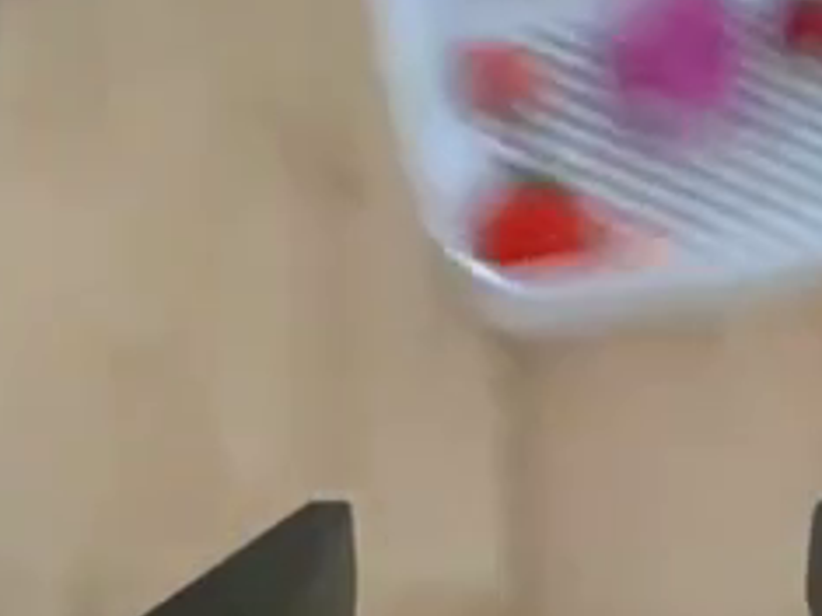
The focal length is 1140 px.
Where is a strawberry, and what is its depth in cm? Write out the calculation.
Location: (543, 229)
Edge pixels: (480, 222), (599, 222)
Apparent span = 599 - 480 = 119 px
True span ≈ 4.0 cm
Distance from the camera = focal length · true span / apparent span = 1140 · 4.0 / 119 = 38.3 cm
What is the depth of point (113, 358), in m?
0.39
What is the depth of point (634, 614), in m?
0.36
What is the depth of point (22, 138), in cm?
41.5
